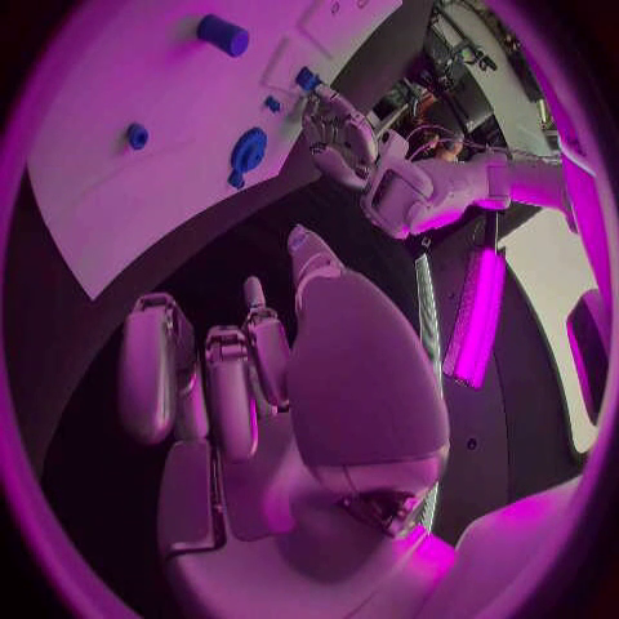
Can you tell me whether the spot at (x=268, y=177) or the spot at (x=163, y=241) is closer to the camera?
The spot at (x=163, y=241).

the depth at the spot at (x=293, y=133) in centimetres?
26.7 centimetres.

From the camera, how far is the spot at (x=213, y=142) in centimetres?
14.6 centimetres.

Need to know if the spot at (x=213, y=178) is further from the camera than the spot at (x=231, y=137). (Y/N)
Y.

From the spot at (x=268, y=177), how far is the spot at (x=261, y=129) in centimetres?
14.9 centimetres.

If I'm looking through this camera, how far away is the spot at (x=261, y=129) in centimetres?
19.1 centimetres.

